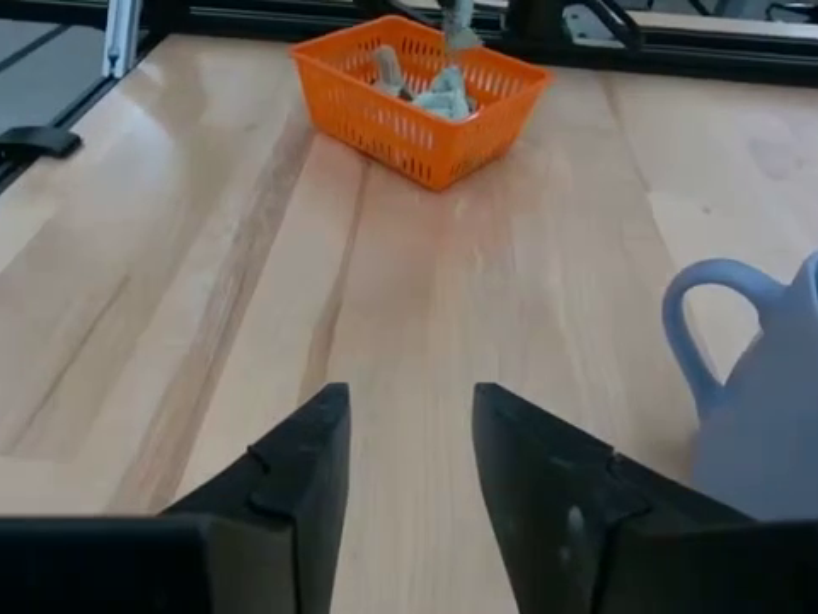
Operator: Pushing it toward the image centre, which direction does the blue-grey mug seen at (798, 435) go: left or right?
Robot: left
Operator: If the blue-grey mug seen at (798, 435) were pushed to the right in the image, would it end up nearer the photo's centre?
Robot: no
